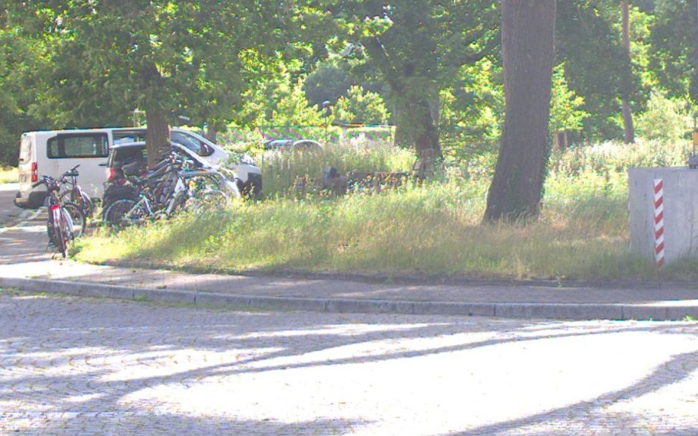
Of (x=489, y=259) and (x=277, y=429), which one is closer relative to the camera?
(x=277, y=429)

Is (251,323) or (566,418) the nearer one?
(566,418)

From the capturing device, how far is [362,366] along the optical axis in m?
16.2

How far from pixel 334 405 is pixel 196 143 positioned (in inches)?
1219

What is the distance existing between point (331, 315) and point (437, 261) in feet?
12.7

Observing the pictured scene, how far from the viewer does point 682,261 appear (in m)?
23.3

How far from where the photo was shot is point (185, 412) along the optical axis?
1377cm

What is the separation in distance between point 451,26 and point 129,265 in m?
40.7

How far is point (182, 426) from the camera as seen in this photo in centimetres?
1312

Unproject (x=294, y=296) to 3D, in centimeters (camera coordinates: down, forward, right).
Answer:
(74, 2379, -52)

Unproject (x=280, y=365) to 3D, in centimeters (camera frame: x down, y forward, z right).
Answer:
(95, 1618, -44)

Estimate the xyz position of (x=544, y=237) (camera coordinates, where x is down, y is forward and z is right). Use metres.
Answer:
(0.23, 29.07, 2.27)

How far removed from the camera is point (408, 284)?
2458cm

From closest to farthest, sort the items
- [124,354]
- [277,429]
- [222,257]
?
[277,429], [124,354], [222,257]

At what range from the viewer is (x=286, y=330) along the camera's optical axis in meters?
19.1

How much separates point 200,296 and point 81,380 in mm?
8963

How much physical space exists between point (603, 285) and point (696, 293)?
3.68 ft

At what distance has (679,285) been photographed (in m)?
23.0

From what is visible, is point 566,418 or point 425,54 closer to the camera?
point 566,418

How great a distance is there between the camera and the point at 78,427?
43.0ft

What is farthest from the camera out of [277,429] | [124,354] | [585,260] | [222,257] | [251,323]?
[222,257]

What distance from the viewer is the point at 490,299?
22643 mm

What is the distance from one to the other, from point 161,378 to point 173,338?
2991 millimetres
